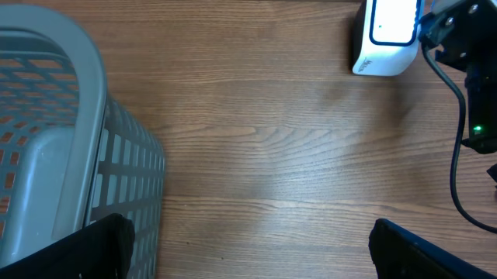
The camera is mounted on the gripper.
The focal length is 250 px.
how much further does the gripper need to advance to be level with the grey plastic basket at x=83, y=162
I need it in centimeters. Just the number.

5.9

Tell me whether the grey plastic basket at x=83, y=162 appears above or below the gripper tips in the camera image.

above

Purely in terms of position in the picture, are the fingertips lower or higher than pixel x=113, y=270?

higher

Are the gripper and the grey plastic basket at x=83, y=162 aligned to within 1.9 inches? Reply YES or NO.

NO

